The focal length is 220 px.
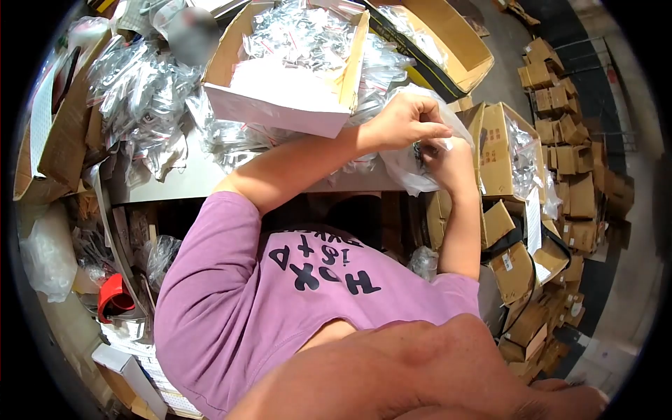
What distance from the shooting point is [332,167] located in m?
0.283

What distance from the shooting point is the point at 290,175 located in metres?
0.271

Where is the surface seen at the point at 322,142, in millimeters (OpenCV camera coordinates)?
(-23, -82, 262)

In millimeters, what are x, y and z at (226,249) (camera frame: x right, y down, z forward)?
(-121, 44, 202)

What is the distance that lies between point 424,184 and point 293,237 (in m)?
0.223

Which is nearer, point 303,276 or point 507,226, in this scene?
point 303,276

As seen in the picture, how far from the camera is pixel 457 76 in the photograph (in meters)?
0.423

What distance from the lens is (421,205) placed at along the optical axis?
0.673 metres

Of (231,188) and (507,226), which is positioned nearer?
(231,188)

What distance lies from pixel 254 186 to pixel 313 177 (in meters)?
0.080

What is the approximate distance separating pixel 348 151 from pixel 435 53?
388 millimetres

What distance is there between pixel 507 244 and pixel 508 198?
11.3 cm

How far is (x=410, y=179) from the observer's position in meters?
0.326

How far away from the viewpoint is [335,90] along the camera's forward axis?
24.9 centimetres

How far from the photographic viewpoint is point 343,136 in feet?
0.864

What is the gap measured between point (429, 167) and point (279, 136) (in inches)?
9.79

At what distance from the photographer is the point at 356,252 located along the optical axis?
1.093ft

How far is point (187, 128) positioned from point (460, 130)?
484 millimetres

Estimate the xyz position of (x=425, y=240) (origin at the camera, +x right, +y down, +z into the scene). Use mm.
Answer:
(282, 110, 682)

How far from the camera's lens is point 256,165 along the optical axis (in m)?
0.260
